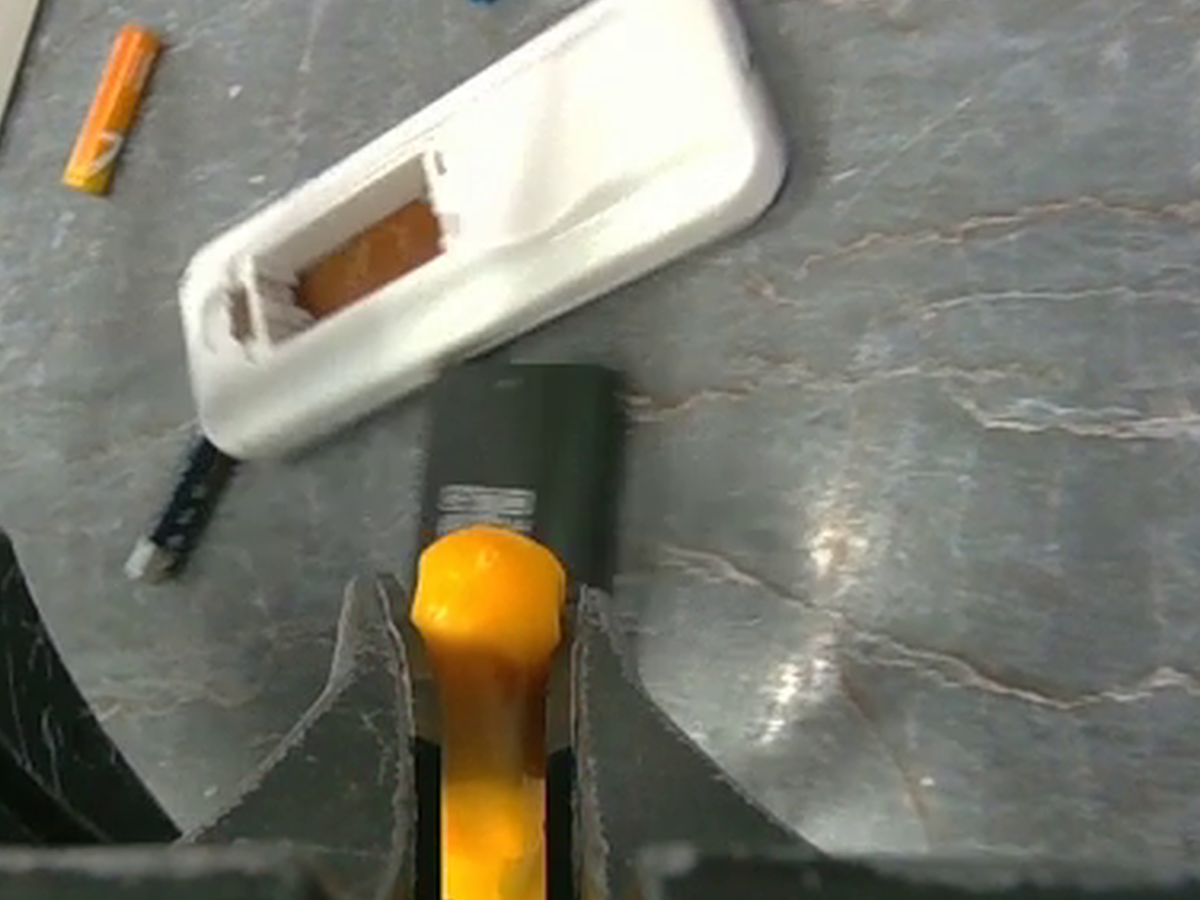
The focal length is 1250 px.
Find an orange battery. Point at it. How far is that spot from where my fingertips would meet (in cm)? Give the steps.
Where the fingertips would meet: at (498, 614), depth ≈ 14.9 cm
Orange battery: at (135, 46), depth ≈ 30.9 cm
Ahead = object depth - fingertip depth = 30.9 - 14.9 = 16.0 cm
Right of the fingertips ≈ -9.3 cm
Down from the fingertips ≈ -12.1 cm
Straight-line distance = √(ahead² + right² + down²) = √(16.0² + (-9.3)² + (-12.1)²) = 22.1 cm
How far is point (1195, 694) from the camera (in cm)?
16.8
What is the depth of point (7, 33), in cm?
34.2
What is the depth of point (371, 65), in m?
0.272
